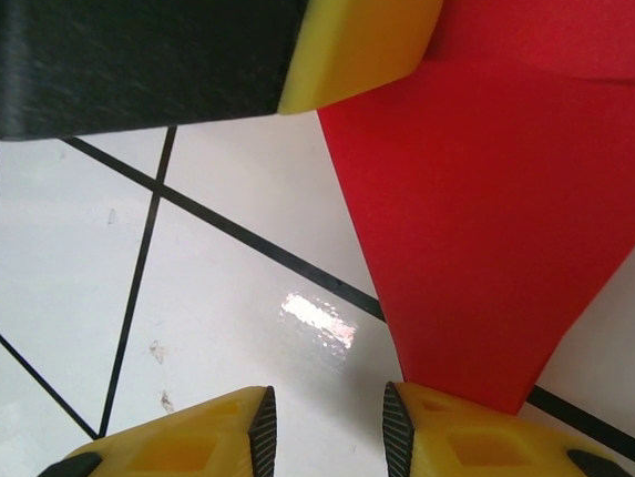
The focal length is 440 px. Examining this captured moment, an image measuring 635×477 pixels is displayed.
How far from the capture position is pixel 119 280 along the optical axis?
148 mm

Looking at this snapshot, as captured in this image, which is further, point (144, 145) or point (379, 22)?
point (144, 145)

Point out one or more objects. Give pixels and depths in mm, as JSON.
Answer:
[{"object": "glossy table", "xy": [319, 320], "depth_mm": 109}]

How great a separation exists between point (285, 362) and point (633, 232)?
8.2 cm

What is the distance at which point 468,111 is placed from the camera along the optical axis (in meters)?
0.09

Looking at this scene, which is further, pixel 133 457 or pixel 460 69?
pixel 460 69

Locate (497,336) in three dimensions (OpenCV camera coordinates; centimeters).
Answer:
(3.6, 2.0, 8.7)

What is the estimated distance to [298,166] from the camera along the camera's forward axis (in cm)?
10.9

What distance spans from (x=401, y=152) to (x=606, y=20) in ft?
0.14

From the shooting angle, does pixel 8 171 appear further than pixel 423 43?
Yes

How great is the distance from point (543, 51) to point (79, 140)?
146 millimetres

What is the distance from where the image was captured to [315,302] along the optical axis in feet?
0.36

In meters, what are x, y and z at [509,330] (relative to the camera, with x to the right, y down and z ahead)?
(0.038, 0.018, 0.086)

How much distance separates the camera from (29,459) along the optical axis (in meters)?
0.19

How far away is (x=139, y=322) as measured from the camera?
0.14 metres

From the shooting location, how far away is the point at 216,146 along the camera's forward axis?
122 mm

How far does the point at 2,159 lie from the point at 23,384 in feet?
0.32

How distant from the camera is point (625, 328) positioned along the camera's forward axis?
7.6 centimetres
